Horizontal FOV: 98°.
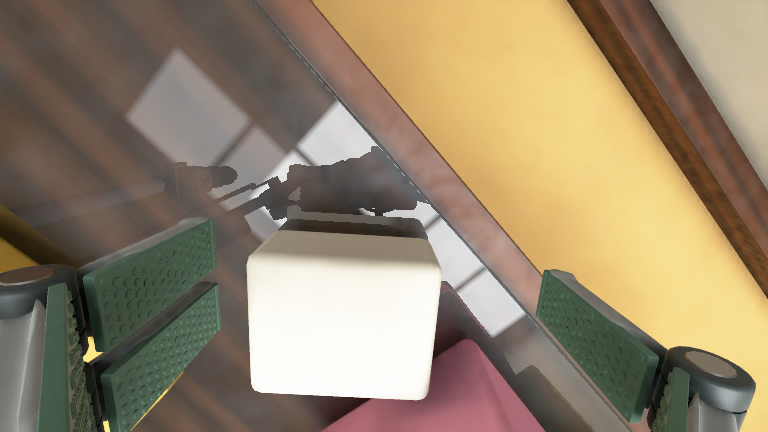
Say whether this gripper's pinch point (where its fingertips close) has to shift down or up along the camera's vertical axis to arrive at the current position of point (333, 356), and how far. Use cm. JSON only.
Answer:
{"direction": "down", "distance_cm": 5.4}

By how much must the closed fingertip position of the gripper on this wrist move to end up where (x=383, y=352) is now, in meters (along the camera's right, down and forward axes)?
(0.002, 0.052, 0.041)

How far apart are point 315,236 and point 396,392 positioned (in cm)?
11.7

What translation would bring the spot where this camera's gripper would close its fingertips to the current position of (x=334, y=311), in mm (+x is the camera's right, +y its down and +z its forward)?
(-28, 24, 33)

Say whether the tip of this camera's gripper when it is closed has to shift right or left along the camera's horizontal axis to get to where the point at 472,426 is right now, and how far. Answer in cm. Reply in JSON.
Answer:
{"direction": "right", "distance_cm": 5.6}

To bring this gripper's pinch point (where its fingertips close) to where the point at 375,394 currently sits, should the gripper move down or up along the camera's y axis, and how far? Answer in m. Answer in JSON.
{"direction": "down", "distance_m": 0.082}

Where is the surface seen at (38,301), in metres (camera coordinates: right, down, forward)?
(-0.087, 0.022, 0.085)

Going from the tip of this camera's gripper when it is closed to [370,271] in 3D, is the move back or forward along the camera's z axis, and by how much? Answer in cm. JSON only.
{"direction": "forward", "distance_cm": 2.8}

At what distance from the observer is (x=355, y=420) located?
27.6 centimetres

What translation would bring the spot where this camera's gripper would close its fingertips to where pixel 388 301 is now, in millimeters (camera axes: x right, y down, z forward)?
(5, 17, 32)

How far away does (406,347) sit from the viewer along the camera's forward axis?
0.696ft

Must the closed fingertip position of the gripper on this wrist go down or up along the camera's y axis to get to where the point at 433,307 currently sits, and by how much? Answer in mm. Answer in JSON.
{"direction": "down", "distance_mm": 21}

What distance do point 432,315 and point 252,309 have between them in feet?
0.36

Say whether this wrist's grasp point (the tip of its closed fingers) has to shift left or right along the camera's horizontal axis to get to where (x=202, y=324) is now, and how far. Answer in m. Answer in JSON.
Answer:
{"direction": "left", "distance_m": 0.083}

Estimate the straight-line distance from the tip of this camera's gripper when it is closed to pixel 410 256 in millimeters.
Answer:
45

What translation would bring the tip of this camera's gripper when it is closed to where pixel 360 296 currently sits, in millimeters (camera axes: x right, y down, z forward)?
(-12, 14, 31)

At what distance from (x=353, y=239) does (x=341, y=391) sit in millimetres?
100

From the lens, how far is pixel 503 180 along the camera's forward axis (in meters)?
0.90

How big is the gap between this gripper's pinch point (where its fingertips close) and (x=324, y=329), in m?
0.06

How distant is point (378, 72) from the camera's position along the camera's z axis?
82.9 centimetres
